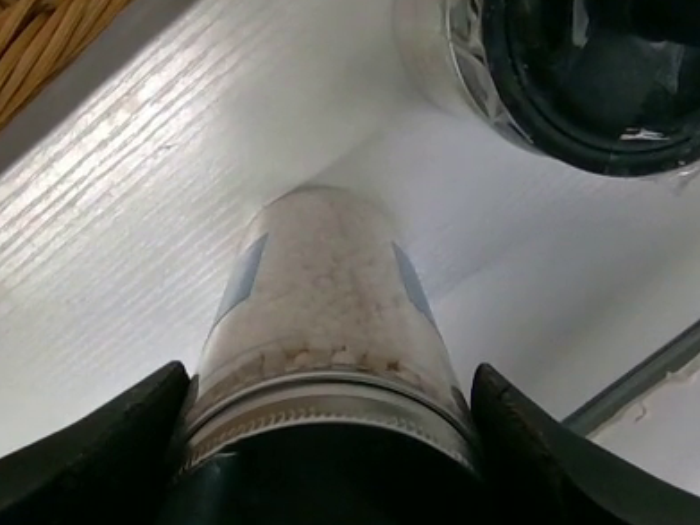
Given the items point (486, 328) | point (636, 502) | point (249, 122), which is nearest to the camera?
point (636, 502)

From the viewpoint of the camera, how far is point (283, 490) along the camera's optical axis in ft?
0.314

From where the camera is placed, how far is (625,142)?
12.9 centimetres

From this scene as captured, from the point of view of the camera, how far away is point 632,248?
0.255 m

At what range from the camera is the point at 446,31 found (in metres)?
0.144

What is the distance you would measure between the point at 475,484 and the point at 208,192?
0.163m

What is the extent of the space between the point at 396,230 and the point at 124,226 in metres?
0.092

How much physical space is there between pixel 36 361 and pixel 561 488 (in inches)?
8.51

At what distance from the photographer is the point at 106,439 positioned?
102mm

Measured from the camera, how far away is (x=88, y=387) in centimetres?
25.4

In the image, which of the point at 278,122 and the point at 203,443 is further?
the point at 278,122

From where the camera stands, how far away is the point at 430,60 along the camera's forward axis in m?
0.205

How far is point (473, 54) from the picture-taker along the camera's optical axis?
0.133 meters

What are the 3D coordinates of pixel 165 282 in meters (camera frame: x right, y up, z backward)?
(-0.064, -0.007, -0.245)

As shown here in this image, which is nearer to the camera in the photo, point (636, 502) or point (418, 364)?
point (636, 502)

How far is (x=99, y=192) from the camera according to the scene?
0.234 metres

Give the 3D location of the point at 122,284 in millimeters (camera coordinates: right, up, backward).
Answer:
(-79, -8, -244)

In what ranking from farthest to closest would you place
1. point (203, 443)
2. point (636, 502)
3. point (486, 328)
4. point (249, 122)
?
point (486, 328)
point (249, 122)
point (203, 443)
point (636, 502)

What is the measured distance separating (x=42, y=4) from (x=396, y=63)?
0.354 ft

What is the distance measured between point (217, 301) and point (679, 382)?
0.179 m

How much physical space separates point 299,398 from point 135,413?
1.24 inches

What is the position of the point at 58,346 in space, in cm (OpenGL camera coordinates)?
(-10.4, -3.0, -24.9)

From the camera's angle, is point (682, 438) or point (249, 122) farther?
point (682, 438)
